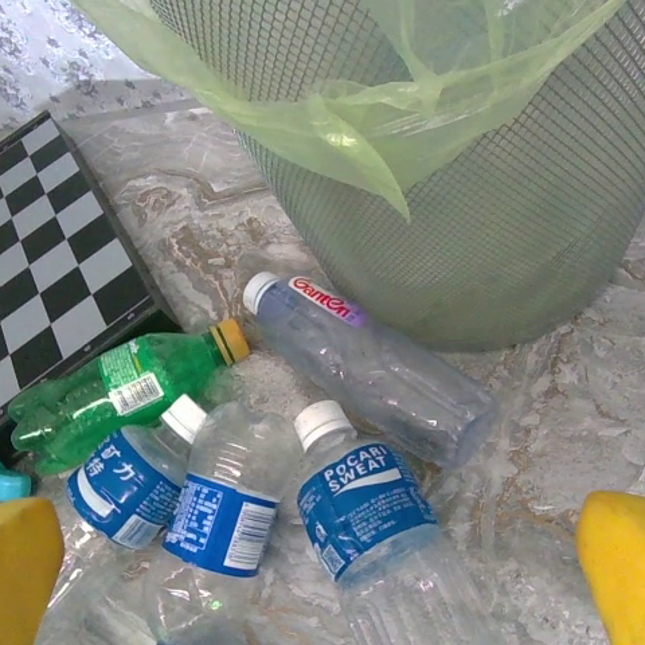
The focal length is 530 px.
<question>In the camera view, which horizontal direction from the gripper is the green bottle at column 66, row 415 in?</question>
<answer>Left</answer>
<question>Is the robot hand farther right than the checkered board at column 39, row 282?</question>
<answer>Yes</answer>
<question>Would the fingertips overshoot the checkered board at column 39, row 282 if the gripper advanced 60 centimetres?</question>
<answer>Yes</answer>
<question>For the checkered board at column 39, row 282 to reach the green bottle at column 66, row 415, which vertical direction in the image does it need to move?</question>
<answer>Down</answer>
